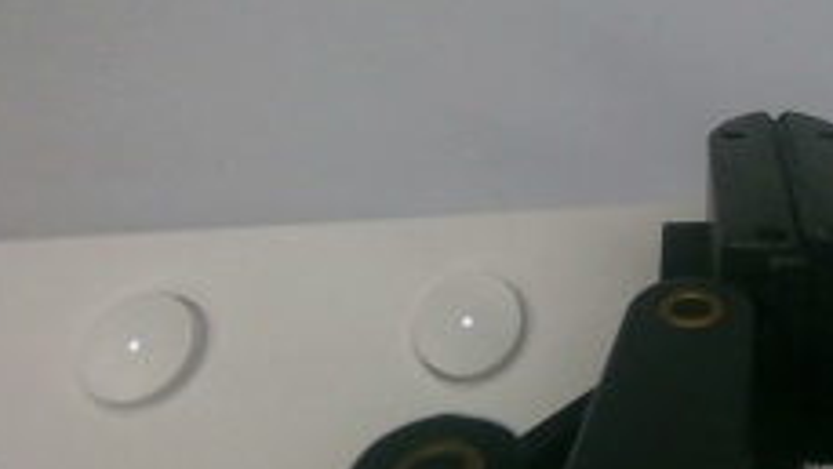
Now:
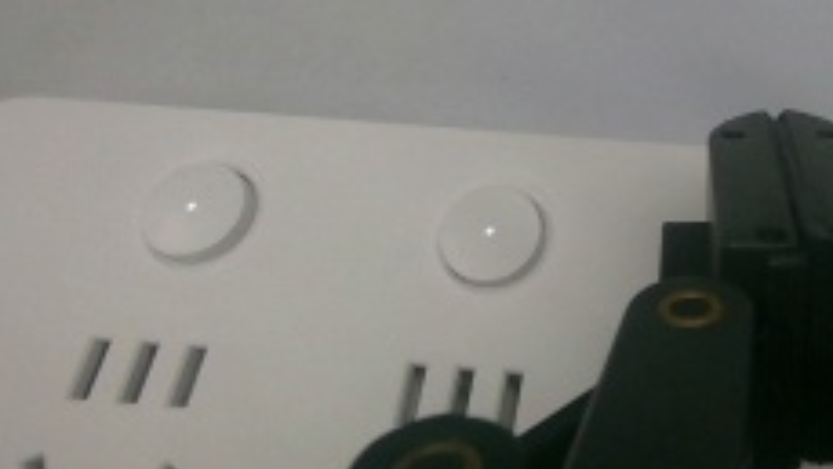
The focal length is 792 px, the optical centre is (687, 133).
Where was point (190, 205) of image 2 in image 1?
moved
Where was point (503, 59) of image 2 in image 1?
[220, 147]
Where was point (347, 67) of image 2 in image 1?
[43, 175]
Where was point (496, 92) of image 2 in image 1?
[212, 182]
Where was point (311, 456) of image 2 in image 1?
out of view
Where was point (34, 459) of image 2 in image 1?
out of view
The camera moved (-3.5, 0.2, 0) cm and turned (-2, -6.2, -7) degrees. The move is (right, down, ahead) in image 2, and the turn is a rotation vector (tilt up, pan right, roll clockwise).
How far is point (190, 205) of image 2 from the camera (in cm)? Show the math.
Match in image 1: it moved, so can't triangulate
Estimated depth ≈ 11.0 cm
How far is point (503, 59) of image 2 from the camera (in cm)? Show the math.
Match in image 1: (220, 147)
Lens distortion: small
Without the rotation = (220, 147) rotated by (2, 6.2, 7) degrees = (332, 70)
Shift in x = 332 - 503 = -171 px
Pixels from centre = 332 - 687 = -355 px
Depth = (focal length · move right - pixels from centre · move ahead) / shift = (792 · (-3.5) - (-355) · 0) / (-171) = (-2772 - 0) / (-171) = -2772 / (-171) = 16.2 cm
